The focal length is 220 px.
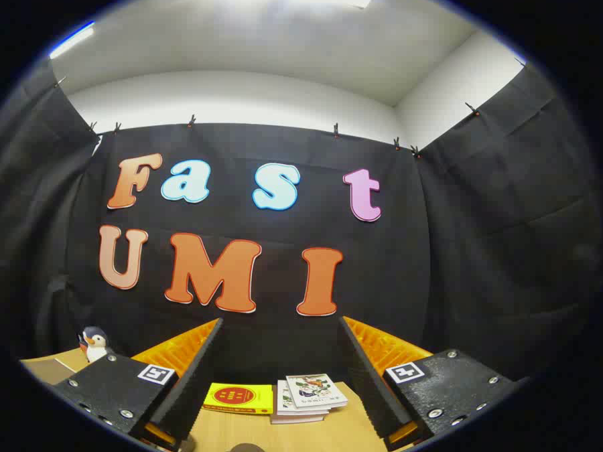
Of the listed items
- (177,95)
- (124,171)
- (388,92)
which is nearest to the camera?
(124,171)

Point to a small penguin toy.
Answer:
(94, 343)

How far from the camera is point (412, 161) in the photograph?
3.899ft

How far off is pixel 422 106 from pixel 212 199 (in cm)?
222.2

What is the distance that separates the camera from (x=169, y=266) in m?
0.758

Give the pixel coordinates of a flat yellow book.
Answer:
[238, 397]

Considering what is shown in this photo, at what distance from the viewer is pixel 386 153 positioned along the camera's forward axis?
1.212 meters

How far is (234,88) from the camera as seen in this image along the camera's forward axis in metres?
1.550

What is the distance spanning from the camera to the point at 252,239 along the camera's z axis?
2.807 feet

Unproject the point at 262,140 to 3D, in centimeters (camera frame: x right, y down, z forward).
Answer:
(-19.8, -51.4, 106.2)

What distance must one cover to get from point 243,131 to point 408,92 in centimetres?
208.1

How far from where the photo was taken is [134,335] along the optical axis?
0.623m

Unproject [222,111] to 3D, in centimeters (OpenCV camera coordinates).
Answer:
(-59.3, -102.8, 140.9)

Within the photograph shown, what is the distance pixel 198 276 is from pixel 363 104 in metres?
2.288

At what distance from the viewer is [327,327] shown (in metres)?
0.777

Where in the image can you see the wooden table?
(285, 436)

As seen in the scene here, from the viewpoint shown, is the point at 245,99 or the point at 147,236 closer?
the point at 147,236

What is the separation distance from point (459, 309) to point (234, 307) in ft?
3.163

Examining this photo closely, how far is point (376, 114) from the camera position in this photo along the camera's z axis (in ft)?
6.211

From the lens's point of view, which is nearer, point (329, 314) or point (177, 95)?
point (329, 314)
